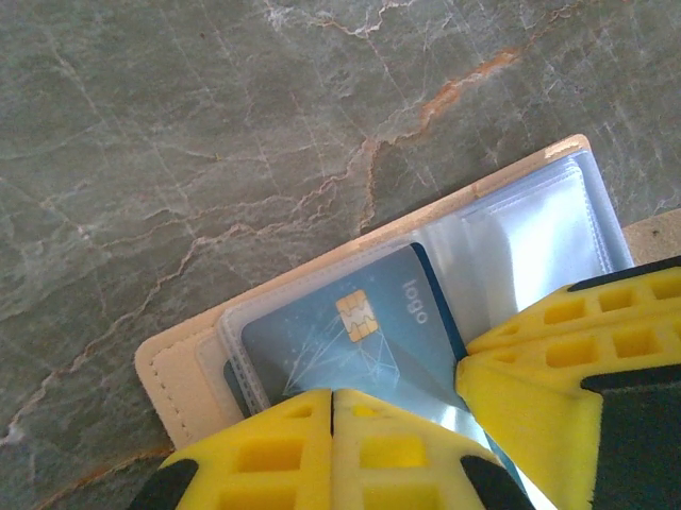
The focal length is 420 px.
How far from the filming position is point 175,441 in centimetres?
8.7

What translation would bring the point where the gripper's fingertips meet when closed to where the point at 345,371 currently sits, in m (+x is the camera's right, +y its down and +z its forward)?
(0.001, -0.007, 0.006)

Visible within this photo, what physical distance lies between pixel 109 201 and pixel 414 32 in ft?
0.326

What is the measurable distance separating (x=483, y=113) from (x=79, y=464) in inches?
5.62

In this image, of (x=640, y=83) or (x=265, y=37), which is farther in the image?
(x=640, y=83)

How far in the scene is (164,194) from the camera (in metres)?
0.091

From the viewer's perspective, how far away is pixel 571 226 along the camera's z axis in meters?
0.144

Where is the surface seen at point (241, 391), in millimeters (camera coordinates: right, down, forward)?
(-20, 29, 91)

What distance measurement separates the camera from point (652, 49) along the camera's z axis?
0.186 m

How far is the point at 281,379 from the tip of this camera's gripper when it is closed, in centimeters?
1.5

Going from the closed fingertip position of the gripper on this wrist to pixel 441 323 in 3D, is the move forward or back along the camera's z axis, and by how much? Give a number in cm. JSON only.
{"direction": "forward", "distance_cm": 1.9}

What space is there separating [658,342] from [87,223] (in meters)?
0.118

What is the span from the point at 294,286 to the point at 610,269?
0.398ft

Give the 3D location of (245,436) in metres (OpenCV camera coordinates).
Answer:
(-0.015, 0.030, 0.070)

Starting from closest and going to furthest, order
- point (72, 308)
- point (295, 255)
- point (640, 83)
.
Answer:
point (72, 308) < point (295, 255) < point (640, 83)

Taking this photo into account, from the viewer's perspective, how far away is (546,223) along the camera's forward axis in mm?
138

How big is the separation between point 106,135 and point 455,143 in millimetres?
96

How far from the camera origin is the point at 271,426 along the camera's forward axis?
0.073m

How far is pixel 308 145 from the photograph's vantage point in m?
0.108

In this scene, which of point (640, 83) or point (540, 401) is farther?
point (640, 83)

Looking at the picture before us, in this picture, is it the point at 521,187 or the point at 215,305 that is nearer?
the point at 215,305

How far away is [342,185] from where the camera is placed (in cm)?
11.1

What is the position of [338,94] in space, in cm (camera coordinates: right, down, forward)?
(0.1, -4.4, 11.3)

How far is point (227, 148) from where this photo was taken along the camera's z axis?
98 millimetres

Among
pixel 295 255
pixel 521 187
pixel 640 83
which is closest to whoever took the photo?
pixel 295 255

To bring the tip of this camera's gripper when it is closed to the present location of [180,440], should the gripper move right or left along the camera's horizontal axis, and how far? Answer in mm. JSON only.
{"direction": "left", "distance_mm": 34}

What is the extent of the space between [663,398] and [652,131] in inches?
6.20
